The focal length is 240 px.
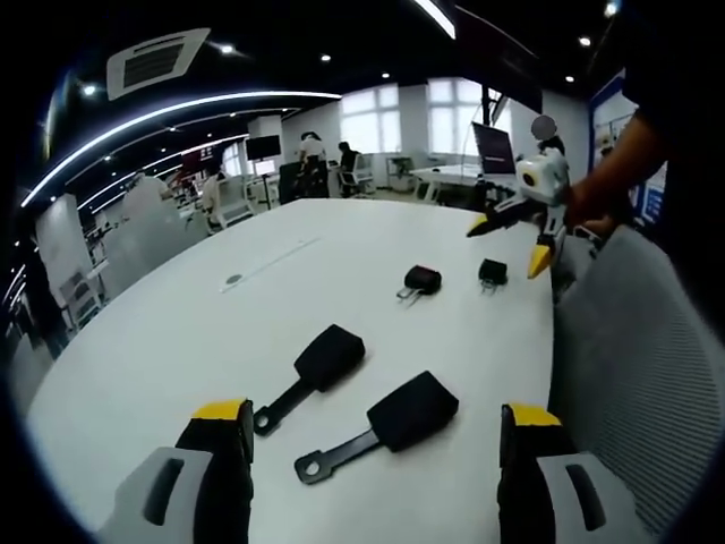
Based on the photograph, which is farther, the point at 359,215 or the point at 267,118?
the point at 267,118

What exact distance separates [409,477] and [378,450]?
3.9 centimetres

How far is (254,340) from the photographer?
315 mm

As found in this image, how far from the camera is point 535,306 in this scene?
1.053 ft

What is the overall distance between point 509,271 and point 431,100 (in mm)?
4975

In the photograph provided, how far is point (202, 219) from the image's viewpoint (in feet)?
6.86

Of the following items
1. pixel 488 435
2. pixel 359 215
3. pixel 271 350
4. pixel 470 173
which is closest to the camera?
pixel 488 435

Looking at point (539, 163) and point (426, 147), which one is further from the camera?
point (426, 147)

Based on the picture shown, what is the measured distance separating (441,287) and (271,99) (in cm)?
625.4

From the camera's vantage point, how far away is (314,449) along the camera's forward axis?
0.18 metres

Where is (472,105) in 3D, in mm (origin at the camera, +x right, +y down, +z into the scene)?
(1875, -3468, 3260)

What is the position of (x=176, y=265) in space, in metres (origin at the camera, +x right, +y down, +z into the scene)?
(-0.704, -0.085, 0.639)

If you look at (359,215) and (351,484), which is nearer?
(351,484)

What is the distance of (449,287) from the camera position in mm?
388

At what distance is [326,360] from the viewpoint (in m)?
0.25

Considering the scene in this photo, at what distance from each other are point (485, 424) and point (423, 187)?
2667 mm

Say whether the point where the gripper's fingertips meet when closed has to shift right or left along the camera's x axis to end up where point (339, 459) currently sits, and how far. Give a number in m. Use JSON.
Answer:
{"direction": "left", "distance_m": 0.034}

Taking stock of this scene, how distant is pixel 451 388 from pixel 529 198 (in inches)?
12.08

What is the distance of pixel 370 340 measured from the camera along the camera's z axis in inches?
11.94

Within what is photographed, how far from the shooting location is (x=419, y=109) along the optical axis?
3.81 meters

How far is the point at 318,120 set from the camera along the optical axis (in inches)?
197.76

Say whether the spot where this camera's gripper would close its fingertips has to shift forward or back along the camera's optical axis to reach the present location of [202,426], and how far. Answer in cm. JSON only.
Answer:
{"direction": "back", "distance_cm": 5.1}

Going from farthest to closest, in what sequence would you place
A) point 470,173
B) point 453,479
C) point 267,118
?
point 267,118, point 470,173, point 453,479

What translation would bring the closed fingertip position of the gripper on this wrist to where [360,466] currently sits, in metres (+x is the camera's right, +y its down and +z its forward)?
(-0.015, 0.097, 0.054)

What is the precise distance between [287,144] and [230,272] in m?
7.04

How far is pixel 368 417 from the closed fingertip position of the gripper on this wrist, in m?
0.10

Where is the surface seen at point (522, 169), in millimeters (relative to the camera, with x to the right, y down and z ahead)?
(216, -174, 267)
